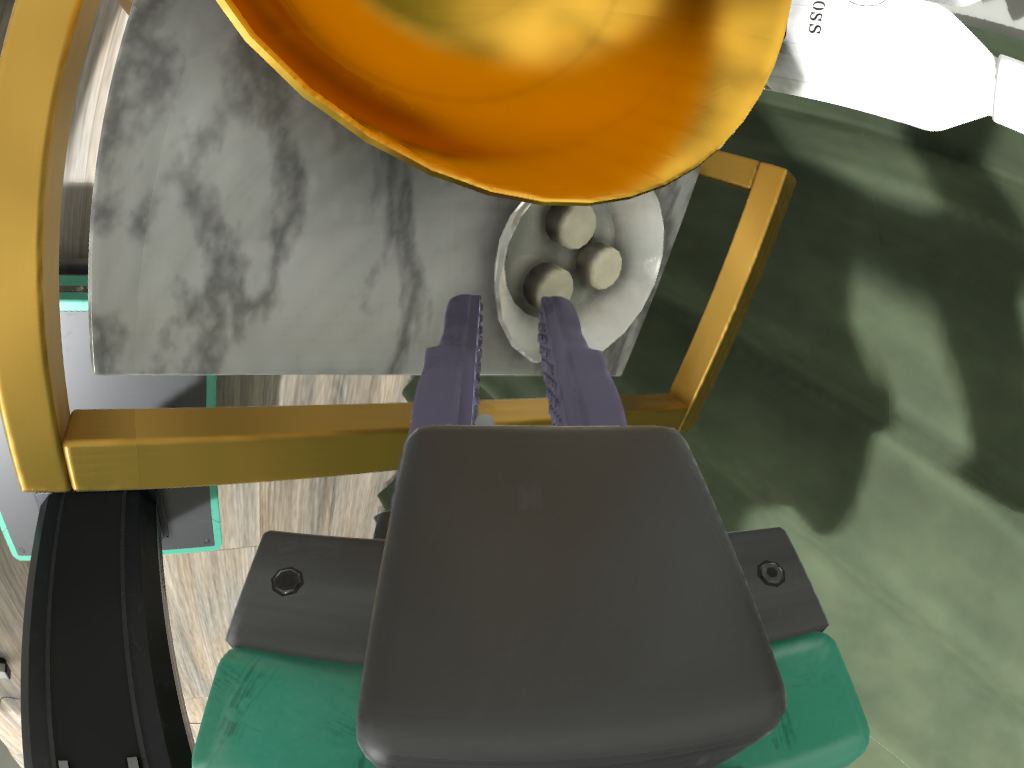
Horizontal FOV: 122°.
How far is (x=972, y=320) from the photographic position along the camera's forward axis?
28.1 cm

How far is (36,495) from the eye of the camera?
1.380 feet

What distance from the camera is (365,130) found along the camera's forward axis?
74mm

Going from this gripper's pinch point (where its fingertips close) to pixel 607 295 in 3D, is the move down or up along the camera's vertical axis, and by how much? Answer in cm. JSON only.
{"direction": "up", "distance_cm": 2.2}

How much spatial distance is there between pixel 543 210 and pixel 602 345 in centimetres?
7.5

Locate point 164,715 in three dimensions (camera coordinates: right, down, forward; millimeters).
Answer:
(-336, 321, 299)

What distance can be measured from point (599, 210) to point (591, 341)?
0.065 meters

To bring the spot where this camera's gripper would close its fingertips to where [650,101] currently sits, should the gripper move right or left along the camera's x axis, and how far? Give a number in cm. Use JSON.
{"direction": "right", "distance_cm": 5.0}

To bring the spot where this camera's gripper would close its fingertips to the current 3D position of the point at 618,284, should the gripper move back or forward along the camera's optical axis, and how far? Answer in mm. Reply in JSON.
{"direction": "forward", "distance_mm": 74}

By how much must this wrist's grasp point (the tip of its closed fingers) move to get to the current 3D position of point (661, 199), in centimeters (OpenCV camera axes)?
(8.3, -7.8, 7.5)

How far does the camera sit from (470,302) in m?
0.156

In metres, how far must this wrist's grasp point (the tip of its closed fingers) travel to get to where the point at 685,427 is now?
0.154

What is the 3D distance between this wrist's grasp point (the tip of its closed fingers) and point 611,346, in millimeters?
127

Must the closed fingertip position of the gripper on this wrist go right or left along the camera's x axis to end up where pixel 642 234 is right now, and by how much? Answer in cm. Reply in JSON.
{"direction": "right", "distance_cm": 6.6}

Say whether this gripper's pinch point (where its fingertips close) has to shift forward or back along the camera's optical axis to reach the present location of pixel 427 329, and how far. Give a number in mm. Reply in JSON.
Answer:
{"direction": "forward", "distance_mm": 35}

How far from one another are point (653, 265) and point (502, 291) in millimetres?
89

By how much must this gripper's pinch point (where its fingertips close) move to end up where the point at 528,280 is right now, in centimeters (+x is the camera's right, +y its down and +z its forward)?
(0.8, -2.2, 4.3)

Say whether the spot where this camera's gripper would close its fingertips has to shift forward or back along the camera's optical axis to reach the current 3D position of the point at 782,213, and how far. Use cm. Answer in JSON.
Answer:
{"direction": "forward", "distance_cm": 5.6}

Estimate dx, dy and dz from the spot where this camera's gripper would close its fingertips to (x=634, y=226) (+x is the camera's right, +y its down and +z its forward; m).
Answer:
(0.061, -0.055, 0.058)

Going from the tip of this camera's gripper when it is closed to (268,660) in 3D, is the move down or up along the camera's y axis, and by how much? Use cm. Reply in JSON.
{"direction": "down", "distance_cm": 5.6}
